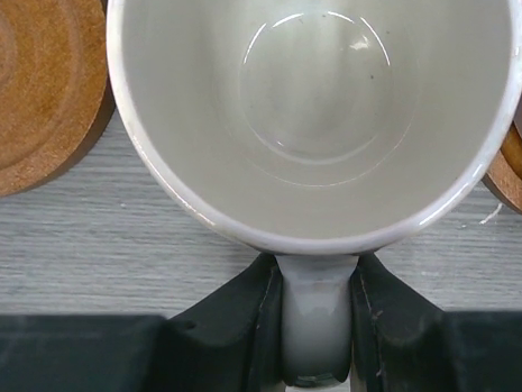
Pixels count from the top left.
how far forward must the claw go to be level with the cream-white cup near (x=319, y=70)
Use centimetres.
5.6 cm
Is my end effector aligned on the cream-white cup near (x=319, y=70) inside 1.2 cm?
no
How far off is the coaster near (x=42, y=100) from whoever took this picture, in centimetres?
15.8 cm
